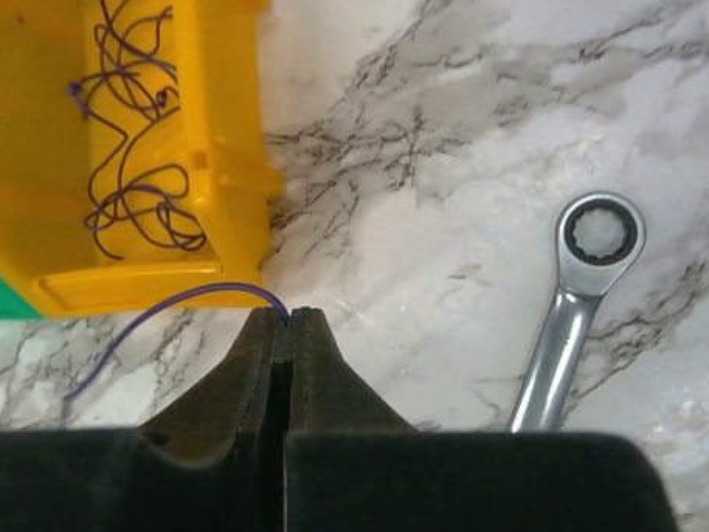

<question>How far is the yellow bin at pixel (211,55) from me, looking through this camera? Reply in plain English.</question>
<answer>The yellow bin at pixel (211,55) sits about 23.5 cm away.</answer>
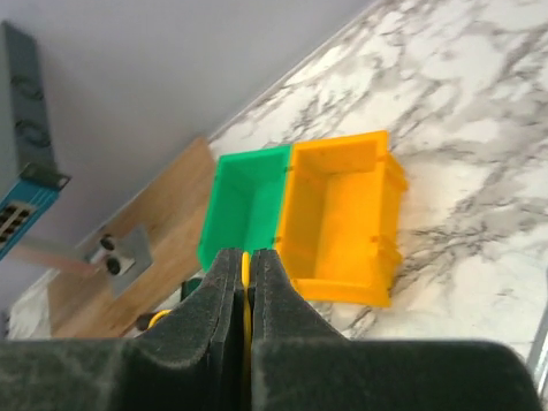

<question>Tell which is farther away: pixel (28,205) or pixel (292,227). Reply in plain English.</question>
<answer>Pixel (292,227) is the farther one.</answer>
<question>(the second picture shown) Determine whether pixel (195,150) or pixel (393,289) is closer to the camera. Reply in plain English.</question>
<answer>Pixel (393,289), by the look of it.</answer>
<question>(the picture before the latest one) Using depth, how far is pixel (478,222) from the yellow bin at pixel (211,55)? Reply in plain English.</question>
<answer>It's about 13.0 cm.</answer>
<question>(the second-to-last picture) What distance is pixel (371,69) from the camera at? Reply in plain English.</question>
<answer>Approximately 27.5 cm.</answer>
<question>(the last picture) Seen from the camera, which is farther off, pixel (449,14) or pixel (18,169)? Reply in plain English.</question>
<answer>Pixel (449,14) lies farther out.</answer>
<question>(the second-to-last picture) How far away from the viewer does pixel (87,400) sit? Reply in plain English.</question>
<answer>The depth is 32.2 cm.</answer>
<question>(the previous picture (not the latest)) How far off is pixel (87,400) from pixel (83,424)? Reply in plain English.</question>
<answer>About 1.3 cm.</answer>
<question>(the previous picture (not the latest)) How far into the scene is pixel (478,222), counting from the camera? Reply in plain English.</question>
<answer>Its depth is about 26.3 cm.</answer>
